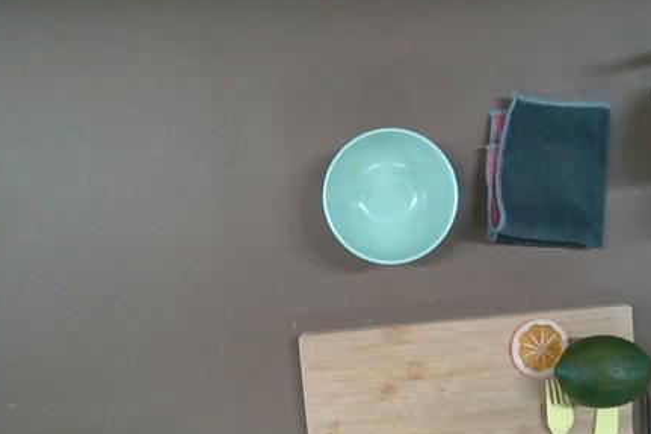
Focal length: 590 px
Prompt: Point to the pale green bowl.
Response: 391,194

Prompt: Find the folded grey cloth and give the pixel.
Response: 552,171

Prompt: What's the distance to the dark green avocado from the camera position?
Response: around 20.5 inches

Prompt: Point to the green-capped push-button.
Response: I can't answer that: there isn't a green-capped push-button in the photo.

